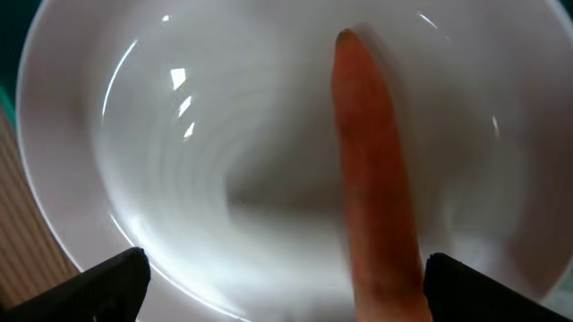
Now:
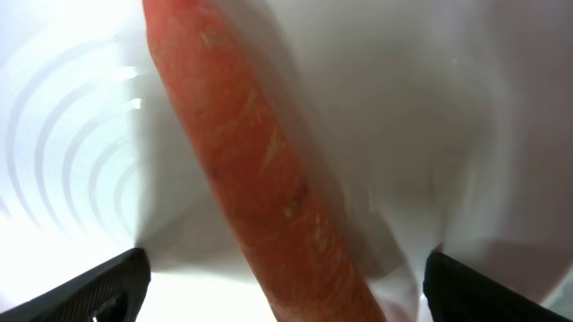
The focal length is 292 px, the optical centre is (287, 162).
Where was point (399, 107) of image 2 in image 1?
[448, 150]
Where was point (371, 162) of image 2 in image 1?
[419, 182]
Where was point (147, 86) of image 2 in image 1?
[292, 98]
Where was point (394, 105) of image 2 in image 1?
[445, 148]
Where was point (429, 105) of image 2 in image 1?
[468, 153]
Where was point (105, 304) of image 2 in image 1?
on the gripper
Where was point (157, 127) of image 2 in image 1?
[287, 125]
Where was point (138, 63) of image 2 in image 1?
[293, 84]
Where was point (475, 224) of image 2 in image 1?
[480, 244]
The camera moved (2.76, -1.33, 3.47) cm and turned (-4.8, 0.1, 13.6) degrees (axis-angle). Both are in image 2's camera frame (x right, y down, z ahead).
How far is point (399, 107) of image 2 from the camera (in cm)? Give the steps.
In image 1: (448, 150)
Lens distortion: small
With the camera's turn undone = (448, 150) rotated by (4.8, -0.1, -13.6) degrees = (439, 88)
Shift in x = 439 - 399 = 40 px
Pixels from centre = 439 - 287 = 152 px
Depth = (focal length * move right - pixels from centre * move ahead) / shift = (292 * 2.76 - 152 * 3.47) / 40 = (805.92 - 527.44) / 40 = 278.48 / 40 = 7.0 cm
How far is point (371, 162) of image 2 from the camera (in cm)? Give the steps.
In image 1: (419, 182)
Lens distortion: small
With the camera's turn undone = (419, 182) rotated by (4.8, -0.1, -13.6) degrees = (417, 126)
Shift in x = 417 - 371 = 46 px
Pixels from centre = 417 - 287 = 130 px
Depth = (focal length * move right - pixels from centre * move ahead) / shift = (292 * 2.76 - 130 * 3.47) / 46 = (805.92 - 451.1) / 46 = 354.82 / 46 = 7.7 cm
